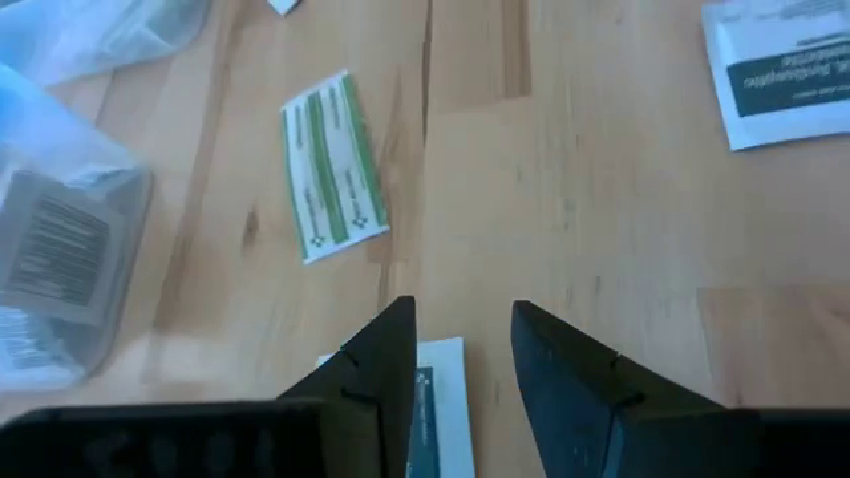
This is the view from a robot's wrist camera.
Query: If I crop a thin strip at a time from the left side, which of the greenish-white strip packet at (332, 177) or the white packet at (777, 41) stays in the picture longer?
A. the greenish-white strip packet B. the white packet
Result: B
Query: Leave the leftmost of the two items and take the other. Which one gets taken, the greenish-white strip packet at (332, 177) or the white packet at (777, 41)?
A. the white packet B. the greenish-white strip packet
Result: A
